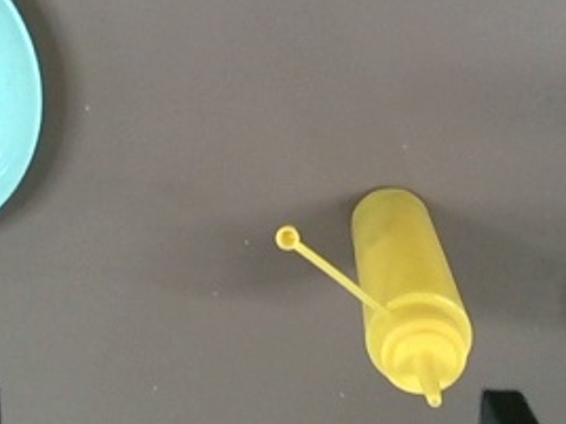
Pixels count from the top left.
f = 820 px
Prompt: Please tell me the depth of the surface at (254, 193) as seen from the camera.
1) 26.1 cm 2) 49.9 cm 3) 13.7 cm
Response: 2

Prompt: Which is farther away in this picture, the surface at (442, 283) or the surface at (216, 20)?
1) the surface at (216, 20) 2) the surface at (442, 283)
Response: 1

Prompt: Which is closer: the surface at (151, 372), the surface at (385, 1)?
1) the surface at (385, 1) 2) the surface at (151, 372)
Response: 1

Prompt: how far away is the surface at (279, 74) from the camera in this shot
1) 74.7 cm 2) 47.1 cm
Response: 2

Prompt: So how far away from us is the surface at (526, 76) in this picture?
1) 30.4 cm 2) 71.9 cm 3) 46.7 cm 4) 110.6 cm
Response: 3

